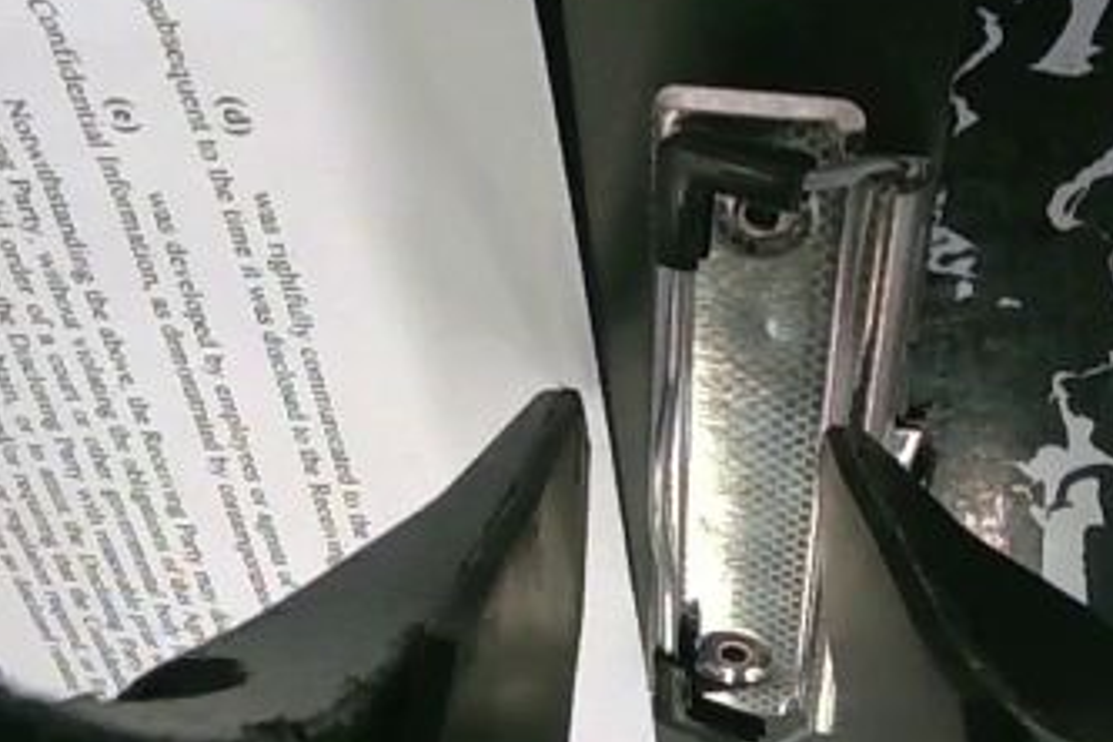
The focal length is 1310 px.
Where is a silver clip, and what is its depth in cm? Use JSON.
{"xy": [793, 235], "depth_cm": 13.6}
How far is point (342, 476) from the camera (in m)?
0.17
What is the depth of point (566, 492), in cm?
13.3
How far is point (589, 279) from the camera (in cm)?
15.3
